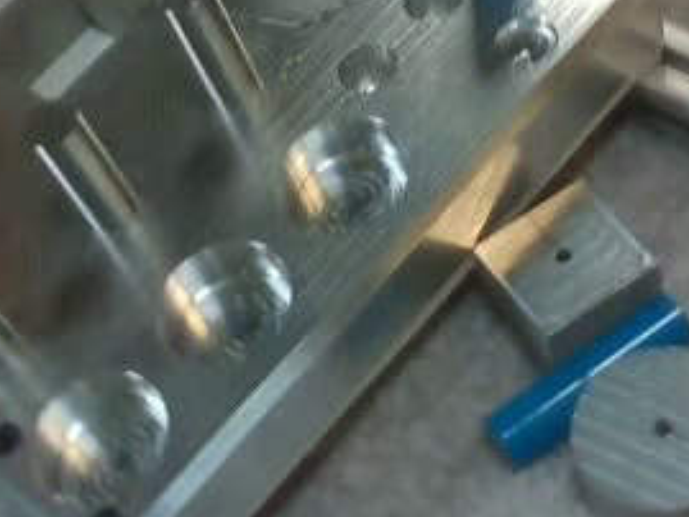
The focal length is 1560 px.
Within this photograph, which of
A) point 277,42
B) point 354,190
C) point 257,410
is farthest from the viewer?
point 277,42

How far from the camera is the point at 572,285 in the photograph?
0.448 m

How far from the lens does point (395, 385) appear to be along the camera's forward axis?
0.480m

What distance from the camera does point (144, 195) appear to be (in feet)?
1.551

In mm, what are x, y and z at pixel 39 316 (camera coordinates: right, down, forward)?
(-90, 17, 459)

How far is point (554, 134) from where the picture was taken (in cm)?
46.9

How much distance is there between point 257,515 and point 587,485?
0.107 meters

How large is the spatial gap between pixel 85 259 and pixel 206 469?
83 mm

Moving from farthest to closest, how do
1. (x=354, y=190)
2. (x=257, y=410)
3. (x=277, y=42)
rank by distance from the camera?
(x=277, y=42)
(x=354, y=190)
(x=257, y=410)

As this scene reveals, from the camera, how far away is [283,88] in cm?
48.1

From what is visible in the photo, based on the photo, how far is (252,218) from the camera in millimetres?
458

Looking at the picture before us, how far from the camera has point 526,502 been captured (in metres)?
0.446

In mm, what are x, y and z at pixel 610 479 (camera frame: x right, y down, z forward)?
(71, 59, 414)

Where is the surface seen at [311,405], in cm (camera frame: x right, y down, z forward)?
(-0.9, 4.2, 44.1)

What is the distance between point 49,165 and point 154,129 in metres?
0.051

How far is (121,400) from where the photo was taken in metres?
0.435

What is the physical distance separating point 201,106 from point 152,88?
20mm

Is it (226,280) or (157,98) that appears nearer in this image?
(226,280)

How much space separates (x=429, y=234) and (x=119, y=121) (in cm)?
11.1

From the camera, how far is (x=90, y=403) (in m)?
0.437

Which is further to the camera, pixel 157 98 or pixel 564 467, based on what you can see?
pixel 157 98

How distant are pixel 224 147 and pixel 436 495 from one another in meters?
0.123

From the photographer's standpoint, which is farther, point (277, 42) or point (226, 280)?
point (277, 42)
